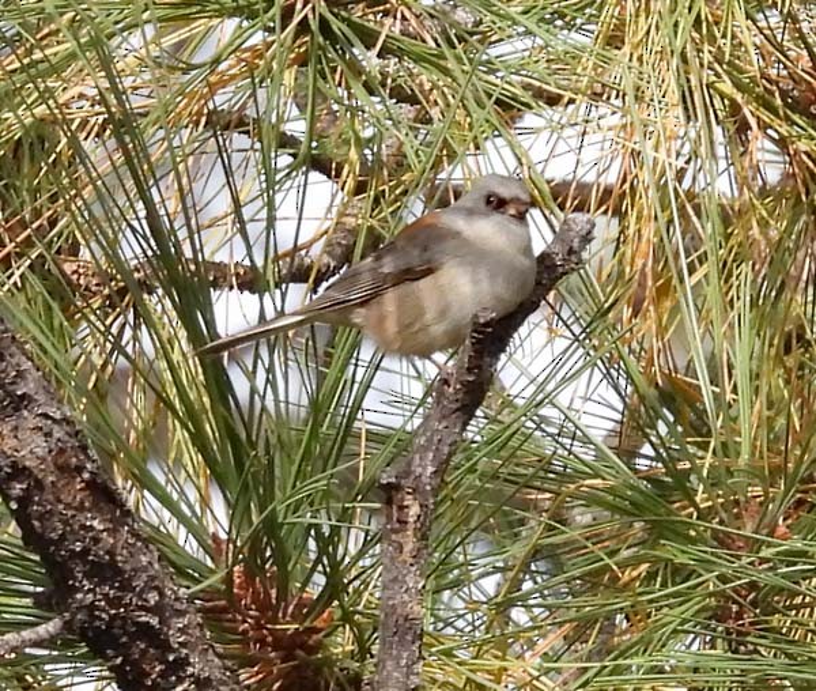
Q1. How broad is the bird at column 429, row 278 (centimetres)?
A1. 5.2 centimetres

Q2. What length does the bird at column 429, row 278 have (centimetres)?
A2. 14.3 centimetres

